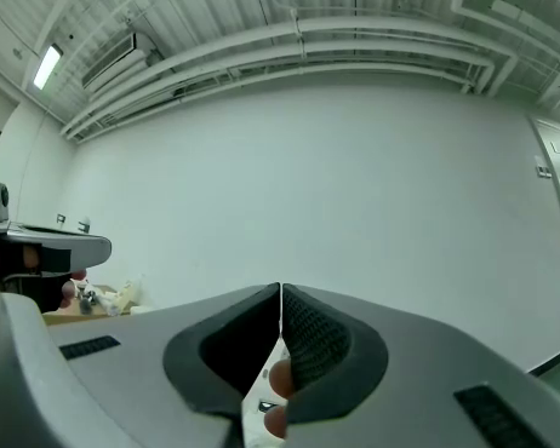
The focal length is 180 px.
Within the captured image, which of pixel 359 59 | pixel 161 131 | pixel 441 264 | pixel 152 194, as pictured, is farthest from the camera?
pixel 161 131

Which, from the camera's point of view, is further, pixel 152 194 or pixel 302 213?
pixel 152 194

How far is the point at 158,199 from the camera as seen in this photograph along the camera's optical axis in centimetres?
132.2

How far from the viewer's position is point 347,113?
43.17 inches

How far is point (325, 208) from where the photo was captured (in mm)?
982

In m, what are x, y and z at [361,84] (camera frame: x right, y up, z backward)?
(0.665, 1.106, -1.129)

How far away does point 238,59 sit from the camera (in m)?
1.053

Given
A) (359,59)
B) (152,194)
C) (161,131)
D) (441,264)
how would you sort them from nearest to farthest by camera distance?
(441,264) < (359,59) < (152,194) < (161,131)

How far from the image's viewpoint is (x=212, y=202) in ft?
3.860

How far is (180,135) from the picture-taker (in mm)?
1468

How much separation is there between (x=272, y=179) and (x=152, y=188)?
1095 mm

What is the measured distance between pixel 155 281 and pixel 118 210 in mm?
927

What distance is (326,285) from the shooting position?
0.887 m

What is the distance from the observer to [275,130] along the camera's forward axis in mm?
1201

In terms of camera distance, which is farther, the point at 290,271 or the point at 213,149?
the point at 213,149

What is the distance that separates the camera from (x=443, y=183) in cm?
83.5

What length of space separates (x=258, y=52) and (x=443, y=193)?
1.567 metres

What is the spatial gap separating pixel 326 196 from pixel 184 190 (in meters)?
1.021

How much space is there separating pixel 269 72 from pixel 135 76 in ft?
4.516

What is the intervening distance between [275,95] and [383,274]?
4.999 feet

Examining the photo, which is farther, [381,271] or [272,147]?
[272,147]

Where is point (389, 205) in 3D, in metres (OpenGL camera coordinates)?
(0.595, 0.089, -0.896)

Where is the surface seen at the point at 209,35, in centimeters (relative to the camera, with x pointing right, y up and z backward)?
(-66.5, 167.7, -107.4)
